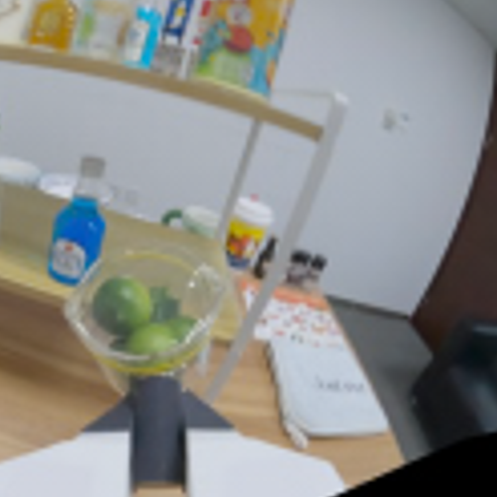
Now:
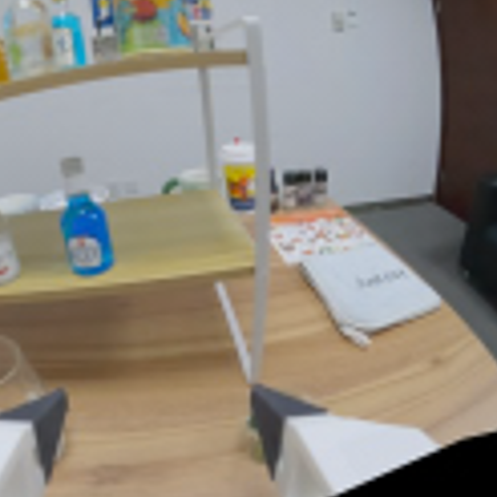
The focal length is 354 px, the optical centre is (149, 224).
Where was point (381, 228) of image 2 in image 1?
[352, 329]
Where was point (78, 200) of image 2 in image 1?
[84, 203]
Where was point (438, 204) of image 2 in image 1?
[412, 326]
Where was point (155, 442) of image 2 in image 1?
hidden
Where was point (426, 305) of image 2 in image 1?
[372, 427]
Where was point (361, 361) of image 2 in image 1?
hidden
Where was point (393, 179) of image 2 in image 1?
[379, 288]
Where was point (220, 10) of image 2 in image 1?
[284, 66]
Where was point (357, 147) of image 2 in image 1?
[358, 245]
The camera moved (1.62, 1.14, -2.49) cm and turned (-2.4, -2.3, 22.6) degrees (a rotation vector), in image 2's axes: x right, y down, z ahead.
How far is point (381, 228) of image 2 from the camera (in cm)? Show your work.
Same point in image 1: (352, 329)
Lens distortion: too large to triangulate
Estimated depth: about 203.6 cm
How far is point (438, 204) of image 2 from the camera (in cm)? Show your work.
Same point in image 1: (412, 326)
Lens distortion: too large to triangulate
Estimated depth: about 219.5 cm
